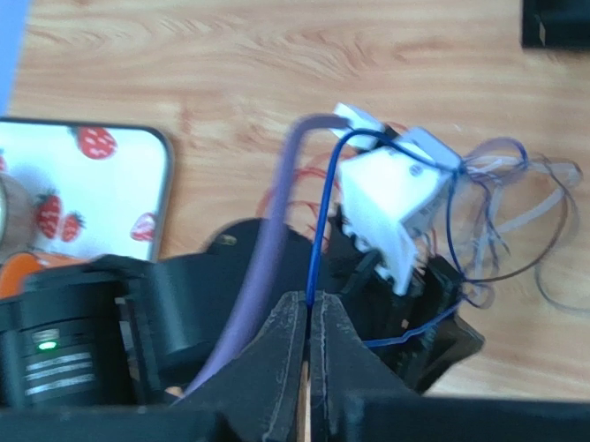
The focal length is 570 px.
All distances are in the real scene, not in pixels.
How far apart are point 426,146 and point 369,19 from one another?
0.29 meters

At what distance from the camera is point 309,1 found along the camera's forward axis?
1.834 ft

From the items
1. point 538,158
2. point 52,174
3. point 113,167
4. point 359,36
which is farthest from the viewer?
point 52,174

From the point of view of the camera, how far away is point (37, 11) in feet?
2.55

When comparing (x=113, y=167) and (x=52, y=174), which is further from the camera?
(x=52, y=174)

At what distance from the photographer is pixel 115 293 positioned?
0.26 meters

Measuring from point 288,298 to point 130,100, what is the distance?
0.58 metres

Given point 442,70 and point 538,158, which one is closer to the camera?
point 538,158

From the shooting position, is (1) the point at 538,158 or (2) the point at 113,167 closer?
(1) the point at 538,158

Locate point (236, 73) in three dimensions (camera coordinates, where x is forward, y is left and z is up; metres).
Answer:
(0.593, 0.060, 0.152)

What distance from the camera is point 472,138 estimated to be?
0.46 m

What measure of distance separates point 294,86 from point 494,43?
18.7 centimetres

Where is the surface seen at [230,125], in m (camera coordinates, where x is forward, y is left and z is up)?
(0.586, 0.065, 0.097)

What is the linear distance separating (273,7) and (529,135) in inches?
11.39

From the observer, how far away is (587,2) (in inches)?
16.86

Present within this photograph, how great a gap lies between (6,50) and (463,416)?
926 millimetres

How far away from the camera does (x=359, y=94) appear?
518 millimetres

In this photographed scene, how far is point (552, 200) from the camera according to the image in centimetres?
42.5

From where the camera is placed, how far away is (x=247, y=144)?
0.57m

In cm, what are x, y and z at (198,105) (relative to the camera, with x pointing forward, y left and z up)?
(61.2, 10.2, 12.3)

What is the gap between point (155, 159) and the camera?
622 millimetres

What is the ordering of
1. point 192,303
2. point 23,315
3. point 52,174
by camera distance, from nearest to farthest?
point 192,303 < point 23,315 < point 52,174

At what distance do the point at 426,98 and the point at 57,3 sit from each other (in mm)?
533
